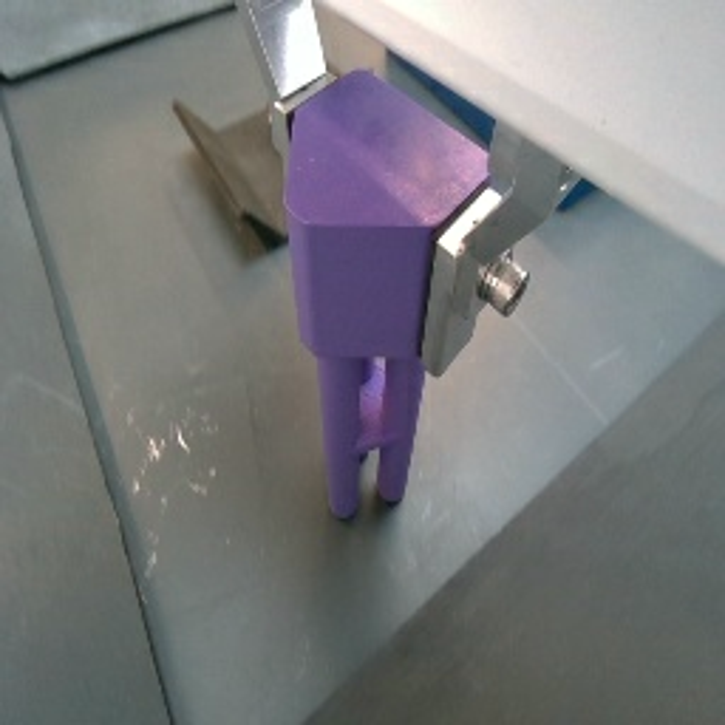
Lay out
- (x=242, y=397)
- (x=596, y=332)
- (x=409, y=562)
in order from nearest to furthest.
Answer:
(x=409, y=562) → (x=242, y=397) → (x=596, y=332)

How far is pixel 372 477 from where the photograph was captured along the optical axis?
243mm

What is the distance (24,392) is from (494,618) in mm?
244

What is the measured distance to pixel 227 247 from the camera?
32.2cm

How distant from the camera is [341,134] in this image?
12.9 cm

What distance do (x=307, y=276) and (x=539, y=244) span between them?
257mm

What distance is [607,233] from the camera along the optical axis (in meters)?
0.33

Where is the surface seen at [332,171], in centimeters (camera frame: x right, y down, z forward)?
(-0.6, -3.9, 12.0)

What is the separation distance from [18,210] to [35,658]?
0.26 meters

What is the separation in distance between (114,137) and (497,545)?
391mm

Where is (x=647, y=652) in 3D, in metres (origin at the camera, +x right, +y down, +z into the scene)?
(0.091, 0.068, 0.137)

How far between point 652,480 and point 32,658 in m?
0.26

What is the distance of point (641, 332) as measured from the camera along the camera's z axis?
0.29m

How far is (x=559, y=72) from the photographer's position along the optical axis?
0.220ft

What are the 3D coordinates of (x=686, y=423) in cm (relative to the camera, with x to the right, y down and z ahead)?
(16.3, 2.3, 21.5)

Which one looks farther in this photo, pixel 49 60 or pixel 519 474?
pixel 49 60

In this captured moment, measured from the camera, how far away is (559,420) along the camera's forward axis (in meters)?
0.26

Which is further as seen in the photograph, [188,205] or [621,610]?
[188,205]

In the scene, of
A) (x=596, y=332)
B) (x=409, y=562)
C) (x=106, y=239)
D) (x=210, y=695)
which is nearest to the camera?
(x=210, y=695)

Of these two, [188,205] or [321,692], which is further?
[188,205]

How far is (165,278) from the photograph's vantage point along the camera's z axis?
308 millimetres

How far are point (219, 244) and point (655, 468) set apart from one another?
0.937ft

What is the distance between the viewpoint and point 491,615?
17.9 centimetres
